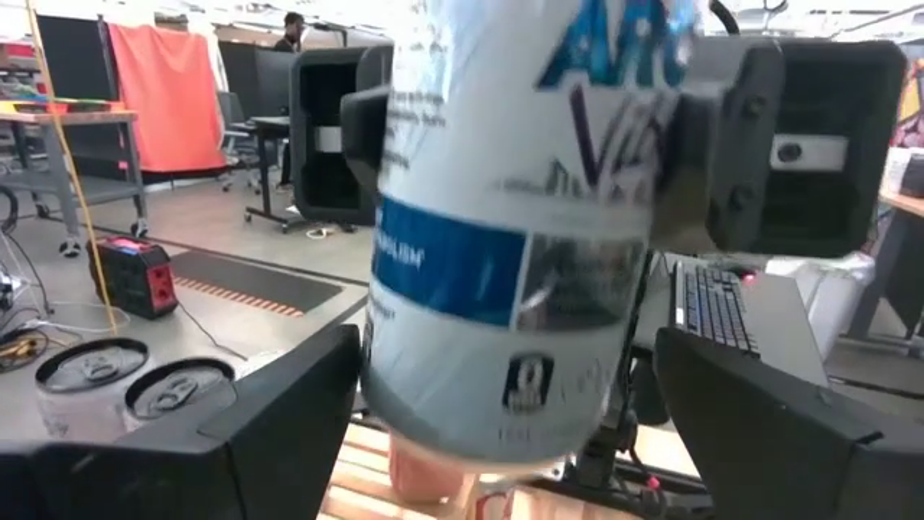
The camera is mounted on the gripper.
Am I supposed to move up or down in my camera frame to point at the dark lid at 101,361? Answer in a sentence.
In the wrist camera frame, the gripper points at the dark lid at 101,361 by going down.
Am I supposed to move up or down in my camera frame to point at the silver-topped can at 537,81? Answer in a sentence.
In the wrist camera frame, the gripper points at the silver-topped can at 537,81 by going up.
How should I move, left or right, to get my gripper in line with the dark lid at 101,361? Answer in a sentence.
To bring the tool in line with the dark lid at 101,361, nudge it left.
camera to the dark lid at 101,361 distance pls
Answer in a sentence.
The distance between the lens and the dark lid at 101,361 is 0.275 metres.
